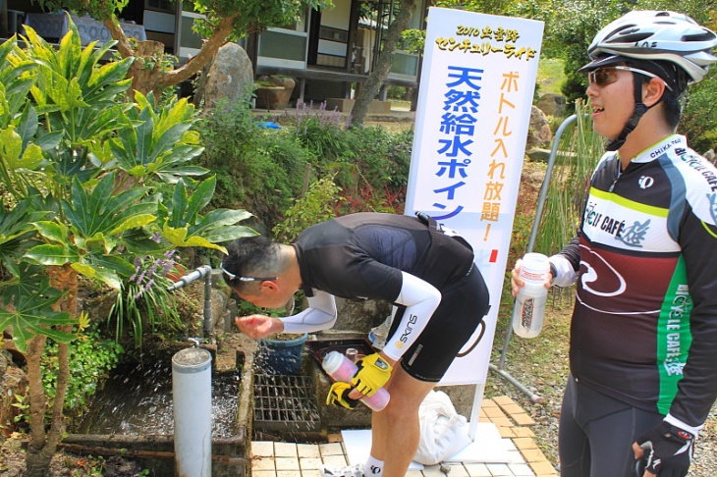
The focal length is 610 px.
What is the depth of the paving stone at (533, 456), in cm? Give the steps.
Edge pixels: (520, 450), (547, 461)
Real span ≈ 19.8 cm
Span in pixels = sqrt((547 - 520)^2 + (461 - 450)^2) = 29 px
Depth = focal length * real span / span in pixels = 610 * 19.8 / 29 = 416.5 cm
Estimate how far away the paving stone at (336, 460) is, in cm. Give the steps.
Edge pixels: (323, 461), (346, 461)
Real span ≈ 14.5 cm
Span in pixels = 346 - 323 = 23 px
Depth = focal length * real span / span in pixels = 610 * 14.5 / 23 = 384.6 cm
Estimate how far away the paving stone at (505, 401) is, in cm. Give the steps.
Edge pixels: (492, 397), (515, 403)
Real span ≈ 18.5 cm
Span in pixels = sqrt((515 - 492)^2 + (403 - 397)^2) = 24 px
Depth = focal length * real span / span in pixels = 610 * 18.5 / 24 = 470.2 cm
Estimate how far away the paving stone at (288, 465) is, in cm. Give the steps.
Edge pixels: (275, 464), (298, 464)
Real span ≈ 14.3 cm
Span in pixels = 298 - 275 = 23 px
Depth = focal length * real span / span in pixels = 610 * 14.3 / 23 = 379.3 cm
